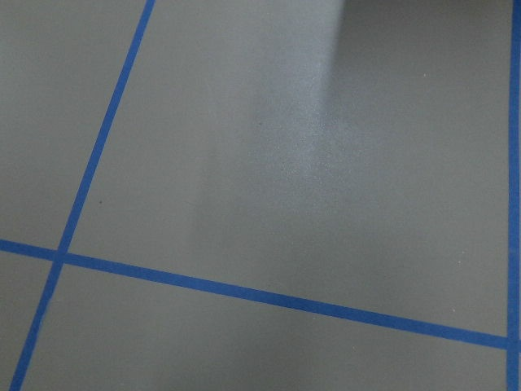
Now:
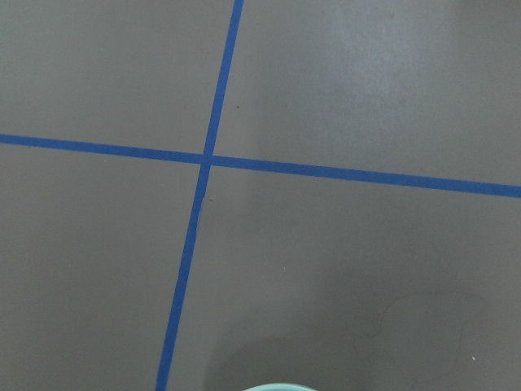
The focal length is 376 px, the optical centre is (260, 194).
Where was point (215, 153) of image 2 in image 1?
[70, 250]
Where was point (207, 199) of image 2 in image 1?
[54, 301]
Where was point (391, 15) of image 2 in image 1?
[264, 123]
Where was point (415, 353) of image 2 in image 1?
out of view
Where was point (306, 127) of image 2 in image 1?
[167, 230]
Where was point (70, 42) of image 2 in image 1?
out of view
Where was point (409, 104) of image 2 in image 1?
[270, 216]
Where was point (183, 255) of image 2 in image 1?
[18, 363]
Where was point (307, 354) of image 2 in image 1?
out of view
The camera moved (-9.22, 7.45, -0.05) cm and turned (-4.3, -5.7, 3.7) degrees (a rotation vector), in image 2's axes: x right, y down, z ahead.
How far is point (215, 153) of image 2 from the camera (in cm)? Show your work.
In image 1: (70, 250)
Lens distortion: small
With the camera's turn undone = (70, 250) rotated by (4.3, 5.7, -3.7) degrees = (119, 230)
Shift in x = 119 - 215 = -96 px
Pixels from centre = 119 - 260 = -141 px
Depth = (focal length * move right - pixels from centre * move ahead) / shift = (376 * (-9.22) - (-141) * (-0.05)) / (-96) = (-3466.72 - 7.05) / (-96) = -3473.77 / (-96) = 36.2 cm
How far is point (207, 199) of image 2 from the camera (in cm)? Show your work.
In image 1: (54, 301)
Lens distortion: small
With the camera's turn undone = (54, 301) rotated by (4.3, 5.7, -3.7) degrees = (109, 278)
Shift in x = 109 - 207 = -98 px
Pixels from centre = 109 - 260 = -151 px
Depth = (focal length * move right - pixels from centre * move ahead) / shift = (376 * (-9.22) - (-151) * (-0.05)) / (-98) = (-3466.72 - 7.55) / (-98) = -3474.27 / (-98) = 35.5 cm
